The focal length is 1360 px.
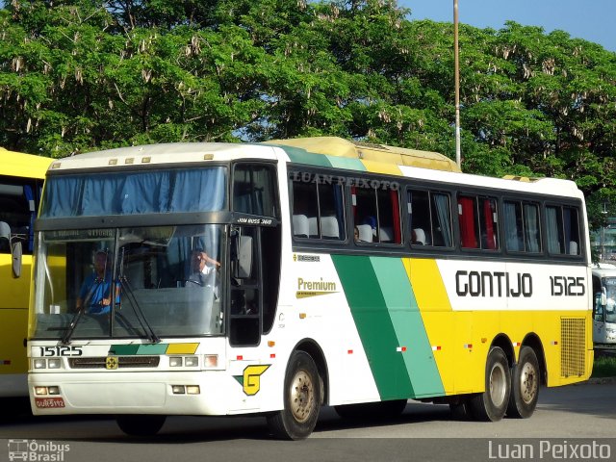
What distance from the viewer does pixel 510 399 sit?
20.1 meters

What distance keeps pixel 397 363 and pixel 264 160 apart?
3691 mm

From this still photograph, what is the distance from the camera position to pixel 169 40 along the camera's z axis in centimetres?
3312

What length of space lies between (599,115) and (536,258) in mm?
28268

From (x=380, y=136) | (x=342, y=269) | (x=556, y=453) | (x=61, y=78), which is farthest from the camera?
(x=380, y=136)

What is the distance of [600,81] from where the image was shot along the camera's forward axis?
48594 mm

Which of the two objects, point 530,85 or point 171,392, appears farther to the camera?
point 530,85

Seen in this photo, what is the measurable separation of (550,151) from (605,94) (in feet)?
9.31

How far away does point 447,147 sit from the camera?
136 ft

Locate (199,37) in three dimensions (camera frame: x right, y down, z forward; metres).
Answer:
(-2.87, -5.14, 35.97)

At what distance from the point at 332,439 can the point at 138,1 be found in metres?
32.3

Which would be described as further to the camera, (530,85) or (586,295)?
(530,85)

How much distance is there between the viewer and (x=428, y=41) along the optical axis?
149 feet

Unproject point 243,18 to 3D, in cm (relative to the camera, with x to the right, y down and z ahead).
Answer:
(-210, -685, 4384)

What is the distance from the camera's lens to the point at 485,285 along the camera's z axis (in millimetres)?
19719

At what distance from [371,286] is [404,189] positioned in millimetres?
1768

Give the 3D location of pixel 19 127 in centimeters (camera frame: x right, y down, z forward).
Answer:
(-691, -248, 3253)

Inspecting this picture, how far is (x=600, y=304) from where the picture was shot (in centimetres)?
5331

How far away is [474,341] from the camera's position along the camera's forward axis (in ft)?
63.5

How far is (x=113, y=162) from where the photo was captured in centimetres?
1524

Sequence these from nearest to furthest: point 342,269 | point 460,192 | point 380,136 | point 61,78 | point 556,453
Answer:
point 556,453 < point 342,269 < point 460,192 < point 61,78 < point 380,136

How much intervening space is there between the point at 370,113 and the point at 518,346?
2098 centimetres

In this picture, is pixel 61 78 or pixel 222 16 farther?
pixel 222 16
